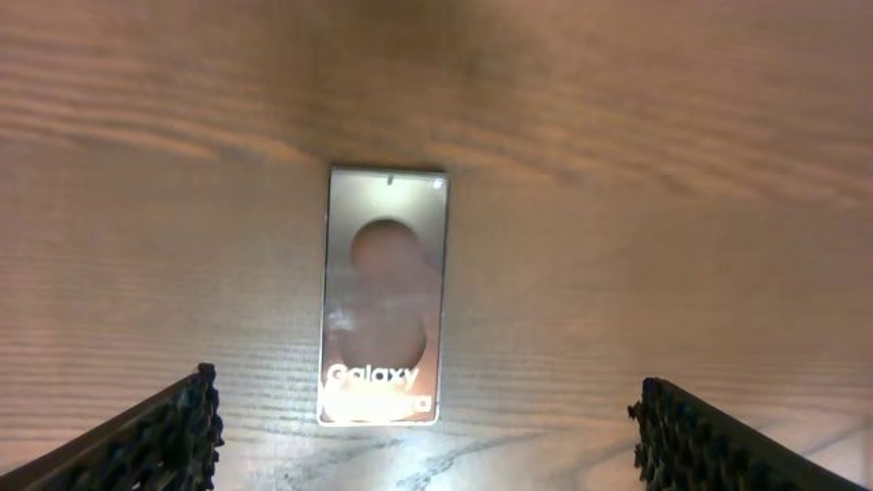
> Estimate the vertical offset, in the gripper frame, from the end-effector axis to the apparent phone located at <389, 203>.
Shift 2.8 cm down.
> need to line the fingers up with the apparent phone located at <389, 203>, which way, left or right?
I'm going with left.
